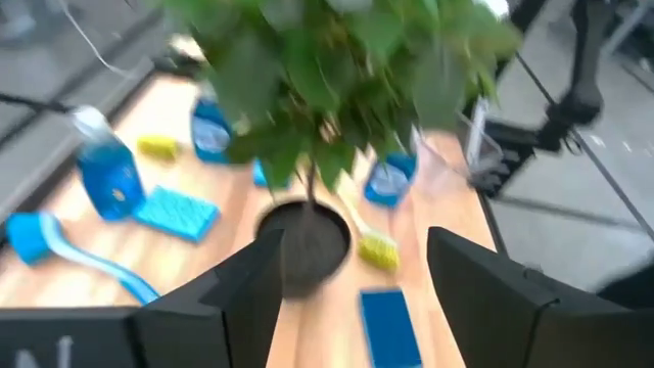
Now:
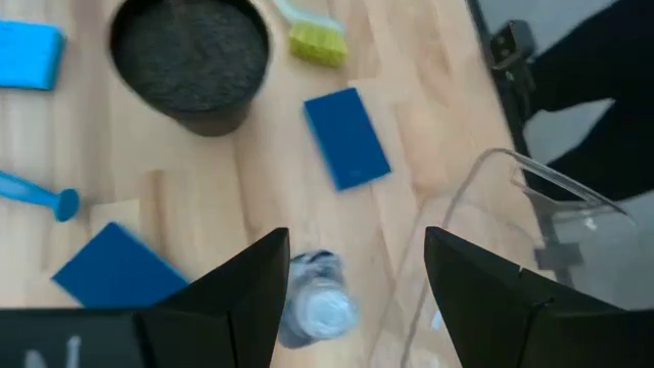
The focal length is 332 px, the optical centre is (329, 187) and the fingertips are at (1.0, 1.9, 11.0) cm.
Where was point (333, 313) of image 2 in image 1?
out of view
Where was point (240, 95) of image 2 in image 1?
[320, 274]
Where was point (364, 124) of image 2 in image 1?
[404, 321]
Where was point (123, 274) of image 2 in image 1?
out of view
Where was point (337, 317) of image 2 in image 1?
out of view
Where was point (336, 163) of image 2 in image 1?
[377, 347]
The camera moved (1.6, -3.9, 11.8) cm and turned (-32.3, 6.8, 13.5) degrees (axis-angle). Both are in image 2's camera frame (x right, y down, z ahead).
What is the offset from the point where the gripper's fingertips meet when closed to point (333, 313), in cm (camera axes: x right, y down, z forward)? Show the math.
In image 1: out of view, so can't triangulate
Estimated depth ≈ 16.3 cm
Right of the camera = (x − centre x) × depth ÷ focal length = (333 − 329) × 16.3 ÷ 332 = 0.2 cm
Down from the camera = (y − centre y) × depth ÷ focal length = (313 − 187) × 16.3 ÷ 332 = 6.2 cm
From the fingertips = (right, down, depth) − fingertips = (0.2, 6.2, 16.3) − (1.0, 1.9, 11.0) = (-0.8, 4.3, 5.3) cm
Between the fingers? no
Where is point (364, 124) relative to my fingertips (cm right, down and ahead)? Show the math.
In image 1: (404, 321)
Lens distortion: small, but the parallax is too slight for a reliable depth
Estimated depth ≈ 36.2 cm
Right of the camera = (x − centre x) × depth ÷ focal length = (364 − 329) × 36.2 ÷ 332 = 3.8 cm
Down from the camera = (y − centre y) × depth ÷ focal length = (124 − 187) × 36.2 ÷ 332 = -6.9 cm
From the fingertips = (right, down, depth) − fingertips = (3.8, -6.9, 36.2) − (1.0, 1.9, 11.0) = (2.8, -8.8, 25.2) cm
Between the fingers? no
